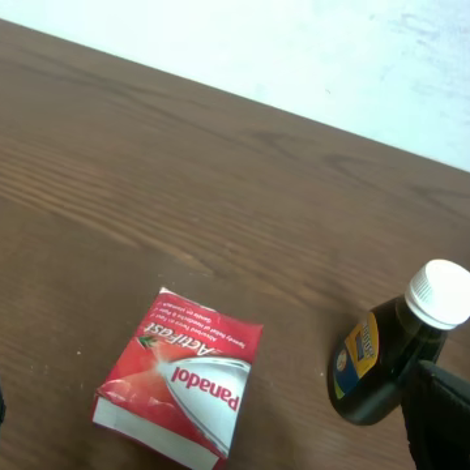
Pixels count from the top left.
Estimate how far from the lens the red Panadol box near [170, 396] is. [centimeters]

around 21.6 cm

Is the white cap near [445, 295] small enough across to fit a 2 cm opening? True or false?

false

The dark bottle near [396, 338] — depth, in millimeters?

around 223 mm

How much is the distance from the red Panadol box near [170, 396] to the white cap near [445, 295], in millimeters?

around 144 mm

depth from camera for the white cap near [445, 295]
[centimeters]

around 20.3 cm

